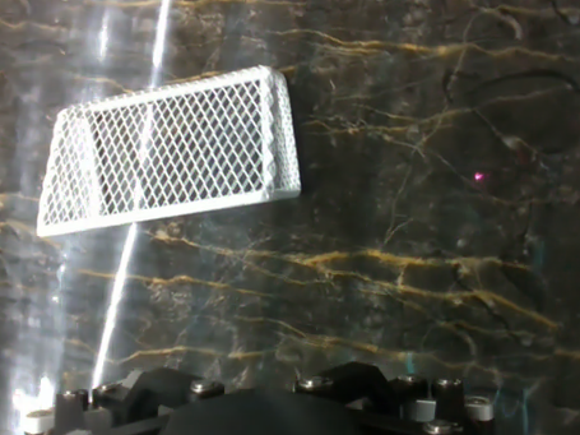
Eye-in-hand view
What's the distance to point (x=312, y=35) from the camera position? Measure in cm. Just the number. 28.3
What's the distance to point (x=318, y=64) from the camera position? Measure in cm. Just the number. 28.3
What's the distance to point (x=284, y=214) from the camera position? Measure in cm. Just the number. 29.1
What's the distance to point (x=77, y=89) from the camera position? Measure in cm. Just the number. 31.2
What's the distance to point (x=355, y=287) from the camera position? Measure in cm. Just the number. 28.6
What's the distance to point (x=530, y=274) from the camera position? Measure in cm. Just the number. 26.7
